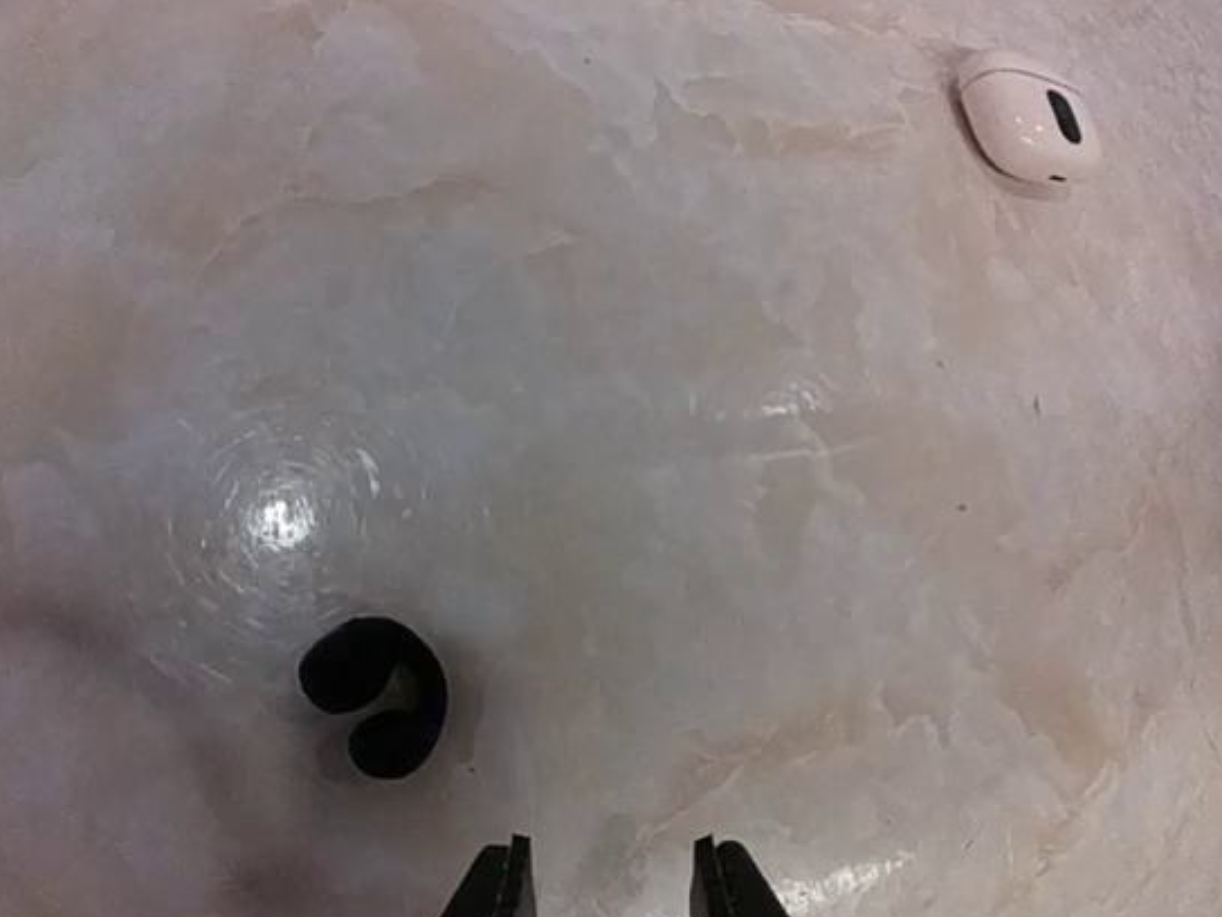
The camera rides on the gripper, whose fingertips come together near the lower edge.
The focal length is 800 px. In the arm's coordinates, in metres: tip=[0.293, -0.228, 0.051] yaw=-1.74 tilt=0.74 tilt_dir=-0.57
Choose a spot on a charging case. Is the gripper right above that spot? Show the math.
Charging case: at (1032, 120)
Going straight down, the gripper lands at: (529, 812)
Offset right in the image ≈ 0.143 m
Offset up in the image ≈ 0.172 m
Image right, in the arm's axes = (cos(yaw), sin(yaw)) = (cos(-1.74), sin(-1.74)) = (-0.168, -0.986)
Image up, in the arm's axes = (-sin(yaw), cos(yaw)) = (0.986, -0.168)
Move = offset right × image right + offset up × image up = 0.143 × (-0.168, -0.986) + 0.172 × (0.986, -0.168) = (0.146, -0.170) m
Goal = tip + move = (0.293, -0.228) + (0.146, -0.170) = (0.439, -0.398) m
Length of the move = √(0.146² + (-0.170)²) = 0.224 m
Lined up (within 0.02 m)? 0.224 ≥ 0.02, so no
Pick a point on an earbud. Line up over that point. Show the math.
Earbud: at (347, 670)
Going straight down, the gripper lands at: (529, 812)
Offset right in the image ≈ -0.033 m
Offset up in the image ≈ 0.026 m
Image right, in the arm's axes = (cos(yaw), sin(yaw)) = (cos(-1.74), sin(-1.74)) = (-0.168, -0.986)
Image up, in the arm's axes = (-sin(yaw), cos(yaw)) = (0.986, -0.168)
Move = offset right × image right + offset up × image up = -0.033 × (-0.168, -0.986) + 0.026 × (0.986, -0.168) = (0.031, 0.028) m
Goal = tip + move = (0.293, -0.228) + (0.031, 0.028) = (0.324, -0.200) m
Length of the move = √(0.031² + 0.028²) = 0.042 m
Already lined up (within 0.02 m)? 0.042 ≥ 0.02, so no
